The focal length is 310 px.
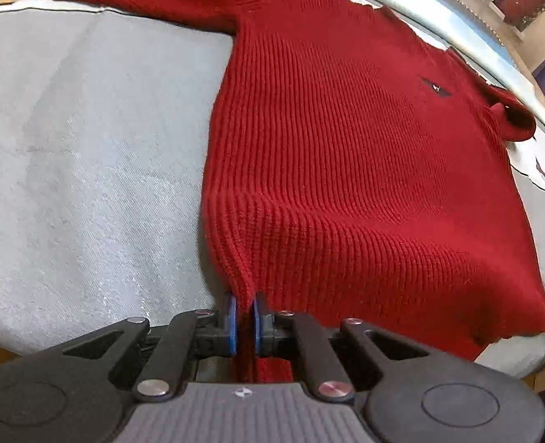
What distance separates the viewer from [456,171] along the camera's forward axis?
0.28m

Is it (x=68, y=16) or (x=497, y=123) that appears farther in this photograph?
(x=497, y=123)

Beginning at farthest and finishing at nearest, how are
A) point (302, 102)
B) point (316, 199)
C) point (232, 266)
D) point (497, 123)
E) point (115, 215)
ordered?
point (497, 123) → point (302, 102) → point (316, 199) → point (115, 215) → point (232, 266)

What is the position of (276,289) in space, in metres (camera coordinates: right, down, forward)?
(0.002, 0.035, 0.157)

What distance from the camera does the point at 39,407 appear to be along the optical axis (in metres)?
0.04

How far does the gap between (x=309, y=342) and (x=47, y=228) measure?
0.17m

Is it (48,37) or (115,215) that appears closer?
(115,215)

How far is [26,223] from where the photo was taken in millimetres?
149

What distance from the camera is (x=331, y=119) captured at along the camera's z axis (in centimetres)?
24.6

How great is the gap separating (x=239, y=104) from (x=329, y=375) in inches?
8.06

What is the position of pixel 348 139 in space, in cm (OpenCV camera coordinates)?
(6.2, -6.6, 23.9)

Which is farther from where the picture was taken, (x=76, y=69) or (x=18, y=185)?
(x=76, y=69)

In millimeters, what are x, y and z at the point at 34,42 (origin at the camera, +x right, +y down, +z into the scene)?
(-227, -179, 197)

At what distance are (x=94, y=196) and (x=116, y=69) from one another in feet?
0.40

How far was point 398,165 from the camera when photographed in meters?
0.24

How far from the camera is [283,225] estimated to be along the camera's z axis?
16.3 cm

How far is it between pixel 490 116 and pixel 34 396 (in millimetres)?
582

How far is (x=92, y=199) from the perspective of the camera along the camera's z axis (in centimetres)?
16.9

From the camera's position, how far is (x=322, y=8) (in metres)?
0.35

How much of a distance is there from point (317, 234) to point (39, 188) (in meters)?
0.18

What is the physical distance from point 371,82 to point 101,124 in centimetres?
26.3

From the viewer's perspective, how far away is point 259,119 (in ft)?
0.72

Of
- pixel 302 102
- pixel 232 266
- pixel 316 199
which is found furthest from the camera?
pixel 302 102
